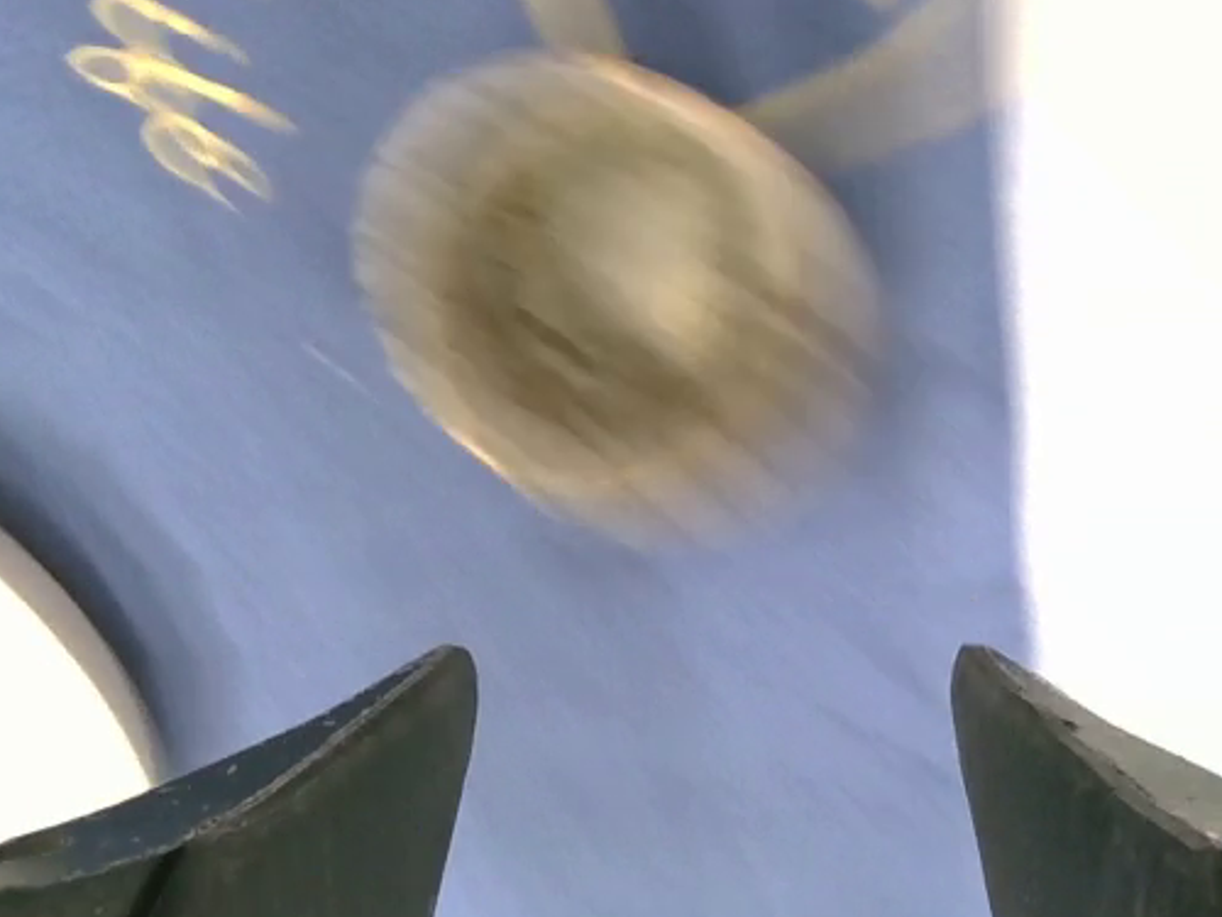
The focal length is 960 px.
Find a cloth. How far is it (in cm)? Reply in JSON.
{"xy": [717, 901], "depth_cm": 27.6}
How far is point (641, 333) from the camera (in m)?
0.181
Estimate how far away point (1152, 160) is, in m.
0.174
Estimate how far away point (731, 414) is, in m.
0.184
